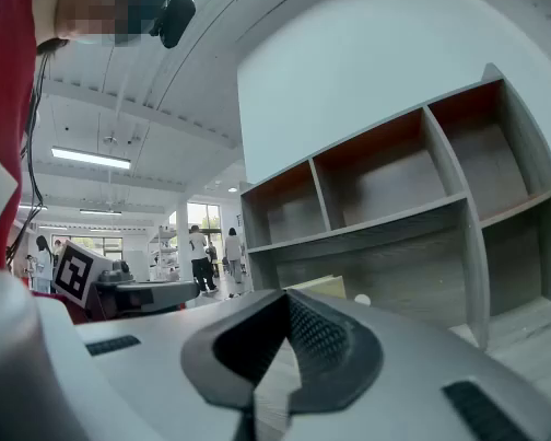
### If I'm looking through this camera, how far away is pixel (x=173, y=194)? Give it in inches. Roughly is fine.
around 151 in

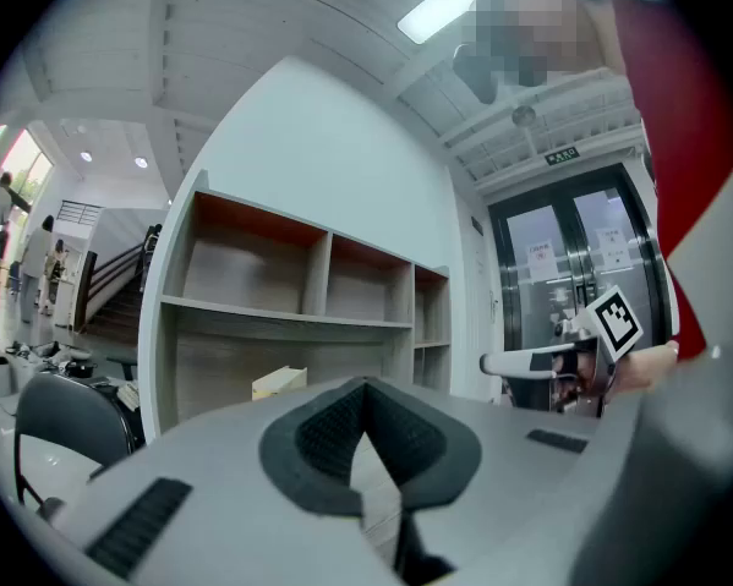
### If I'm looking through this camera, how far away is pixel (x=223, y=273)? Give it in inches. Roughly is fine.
around 15 in

